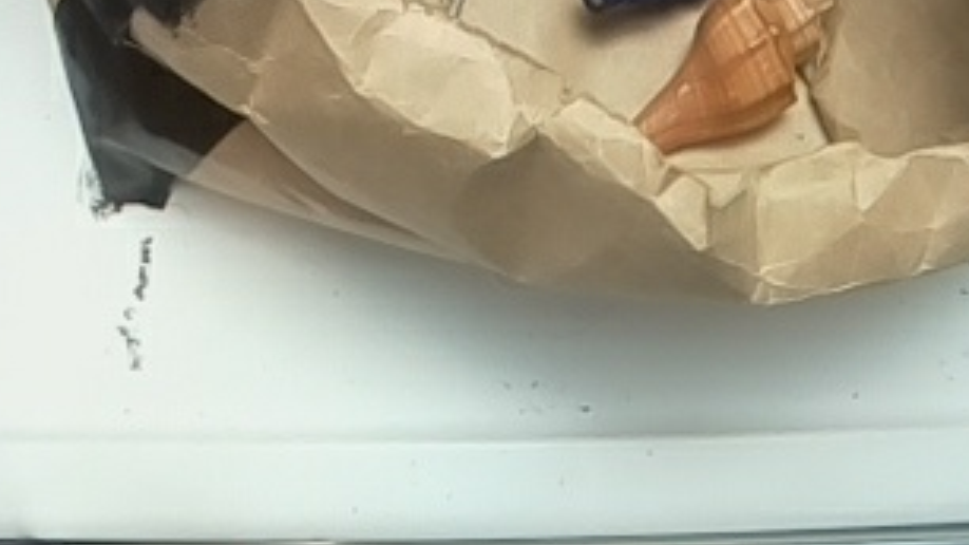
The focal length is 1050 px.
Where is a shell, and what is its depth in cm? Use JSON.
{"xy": [729, 90], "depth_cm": 26.1}
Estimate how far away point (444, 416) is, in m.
0.265
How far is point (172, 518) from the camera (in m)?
0.264
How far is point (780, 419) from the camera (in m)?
0.264
